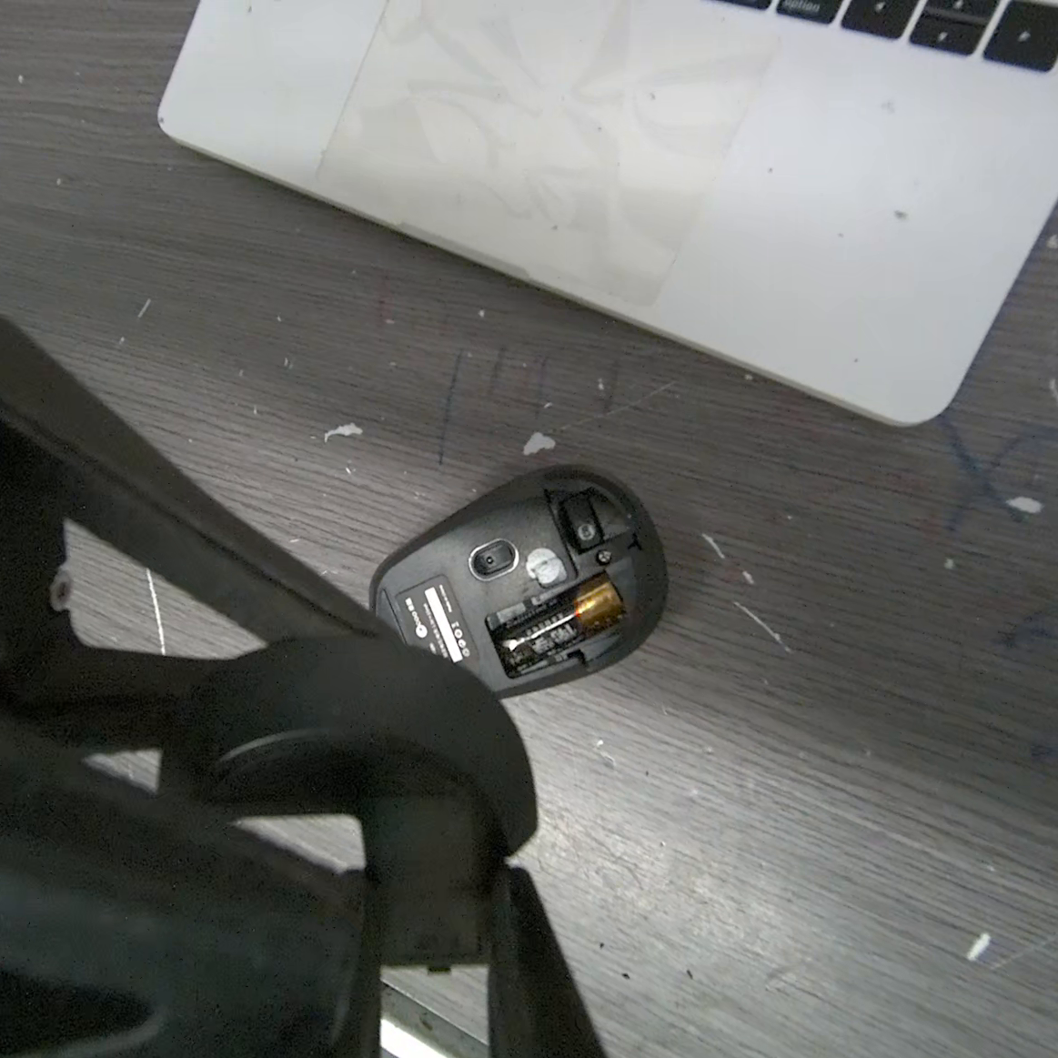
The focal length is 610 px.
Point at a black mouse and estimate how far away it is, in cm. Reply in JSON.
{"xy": [518, 581], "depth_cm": 18.4}
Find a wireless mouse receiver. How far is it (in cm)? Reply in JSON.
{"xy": [580, 523], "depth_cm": 17.8}
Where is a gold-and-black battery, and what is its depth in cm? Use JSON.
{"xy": [558, 621], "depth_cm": 18.2}
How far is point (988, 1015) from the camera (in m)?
0.171
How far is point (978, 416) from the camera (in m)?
0.176
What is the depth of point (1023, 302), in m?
0.173
